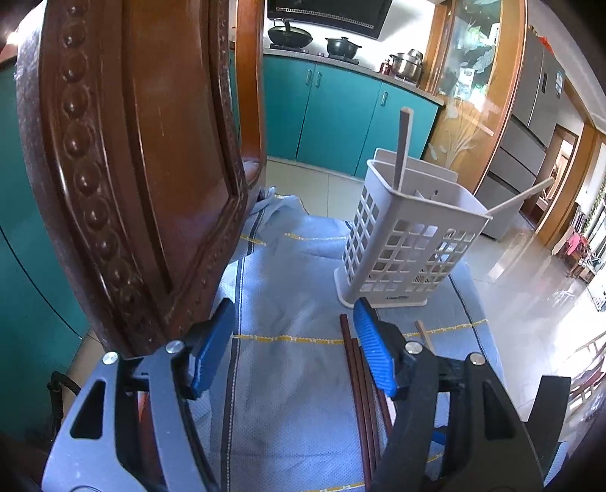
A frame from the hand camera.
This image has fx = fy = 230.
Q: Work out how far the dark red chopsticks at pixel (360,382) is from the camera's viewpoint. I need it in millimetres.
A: about 193 mm
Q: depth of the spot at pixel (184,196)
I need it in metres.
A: about 0.134 m
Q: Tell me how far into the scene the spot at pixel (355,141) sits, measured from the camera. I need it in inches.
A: about 55.4 in
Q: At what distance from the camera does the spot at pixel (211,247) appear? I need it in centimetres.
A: about 17.6 cm
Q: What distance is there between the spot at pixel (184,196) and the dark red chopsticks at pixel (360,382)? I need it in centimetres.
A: about 22.3 cm
